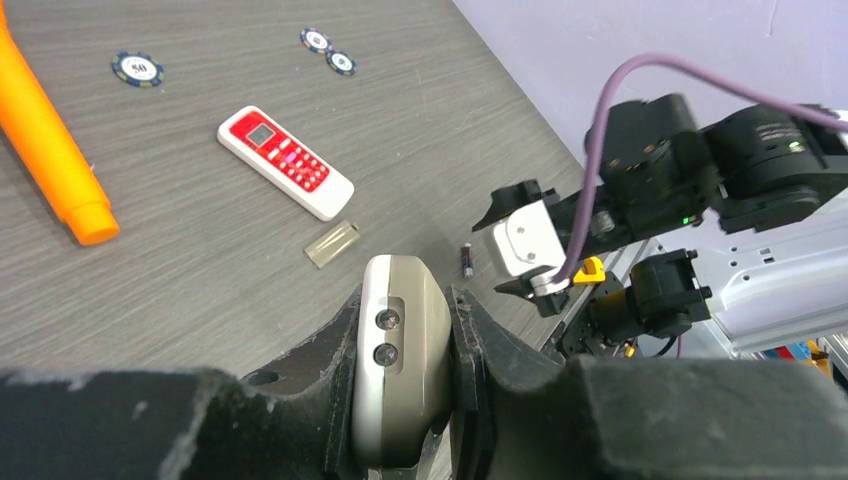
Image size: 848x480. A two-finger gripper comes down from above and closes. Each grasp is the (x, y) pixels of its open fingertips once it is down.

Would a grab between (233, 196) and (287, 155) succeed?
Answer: No

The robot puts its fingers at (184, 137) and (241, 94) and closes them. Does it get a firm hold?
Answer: No

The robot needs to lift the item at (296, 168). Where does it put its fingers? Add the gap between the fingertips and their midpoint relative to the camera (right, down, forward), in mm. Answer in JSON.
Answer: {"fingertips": [[247, 183], [291, 129]], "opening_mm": 89, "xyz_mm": [-151, -85, 423]}

